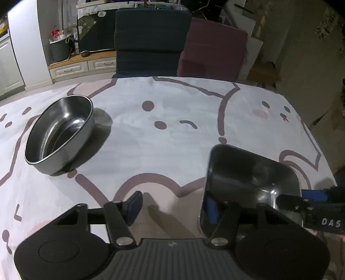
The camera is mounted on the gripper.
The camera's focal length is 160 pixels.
Camera distance of the cartoon-print tablecloth at x=172, y=133 (inches)? Reply in plain English.
Answer: It's roughly 9.2 in from the lens.
Okay, the round steel bowl at x=57, y=133 versus the dark blue chair at x=151, y=41: which one's closer to the camera? Reply in plain English.
Answer: the round steel bowl
Please determine whether the maroon chair at x=214, y=50 is closer to the camera than the square steel dish at x=252, y=176.
Answer: no
Give me the depth of the spot at x=207, y=157. Use inches. Reply in plain English.
Answer: Close to 8.7 in.
